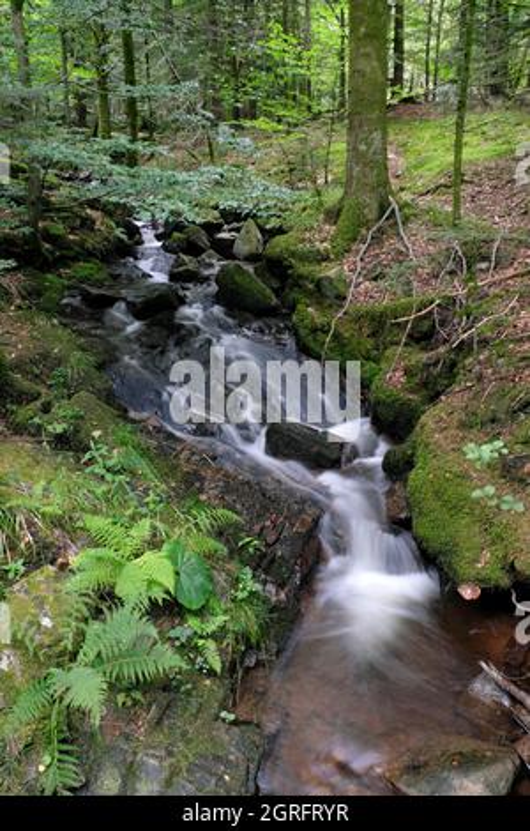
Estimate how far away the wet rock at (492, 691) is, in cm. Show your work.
Edges: (476, 676), (509, 707)
Actual span ≈ 31.6 cm
Apparent span = √((509 - 476)² + (707 - 676)²) = 45 px
Focal length ≈ 610 px
Distance = focal length · actual span / apparent span = 610 · 31.6 / 45 = 428.4 cm
